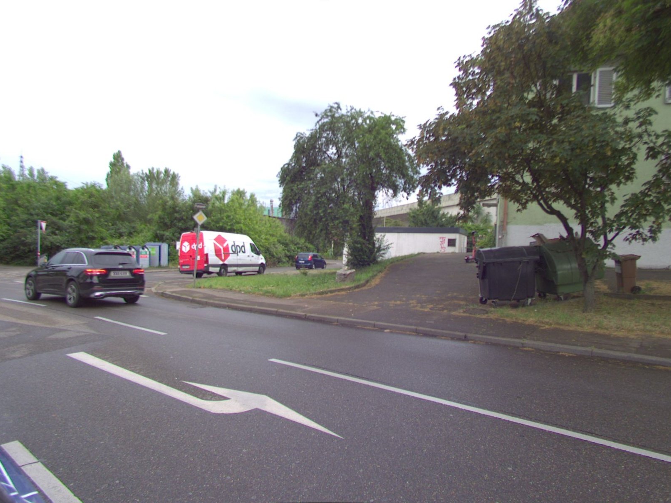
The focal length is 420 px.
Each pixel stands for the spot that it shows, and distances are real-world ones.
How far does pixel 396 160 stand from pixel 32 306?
12.8 metres

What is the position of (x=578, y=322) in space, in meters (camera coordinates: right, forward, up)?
(4.82, 8.41, -1.36)

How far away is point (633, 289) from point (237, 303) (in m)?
10.3

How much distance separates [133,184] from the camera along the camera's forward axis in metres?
43.6

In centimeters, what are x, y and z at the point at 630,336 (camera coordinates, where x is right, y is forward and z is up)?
(504, 726, -142)

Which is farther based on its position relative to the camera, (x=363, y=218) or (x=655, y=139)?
(x=363, y=218)

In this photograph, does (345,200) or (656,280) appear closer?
(656,280)

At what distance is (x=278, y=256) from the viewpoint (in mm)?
45550

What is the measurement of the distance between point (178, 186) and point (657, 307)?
1642 inches

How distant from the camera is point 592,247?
999cm

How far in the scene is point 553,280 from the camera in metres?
10.2

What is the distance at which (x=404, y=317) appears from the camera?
951 centimetres

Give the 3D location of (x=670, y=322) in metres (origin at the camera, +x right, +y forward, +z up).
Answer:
(6.22, 7.91, -1.28)

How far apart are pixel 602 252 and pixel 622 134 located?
308cm

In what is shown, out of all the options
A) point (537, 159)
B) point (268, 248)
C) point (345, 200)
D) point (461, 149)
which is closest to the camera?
point (461, 149)

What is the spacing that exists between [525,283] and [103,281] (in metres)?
10.4

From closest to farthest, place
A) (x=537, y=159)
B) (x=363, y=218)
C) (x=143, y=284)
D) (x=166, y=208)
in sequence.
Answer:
(x=537, y=159)
(x=143, y=284)
(x=363, y=218)
(x=166, y=208)

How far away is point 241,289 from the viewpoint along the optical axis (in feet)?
50.5

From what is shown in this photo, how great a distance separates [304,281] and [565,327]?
929cm

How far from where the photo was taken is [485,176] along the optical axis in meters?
8.06

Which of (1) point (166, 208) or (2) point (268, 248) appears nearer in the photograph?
(1) point (166, 208)

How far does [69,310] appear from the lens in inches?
425

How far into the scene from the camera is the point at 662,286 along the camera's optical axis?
11.0 meters
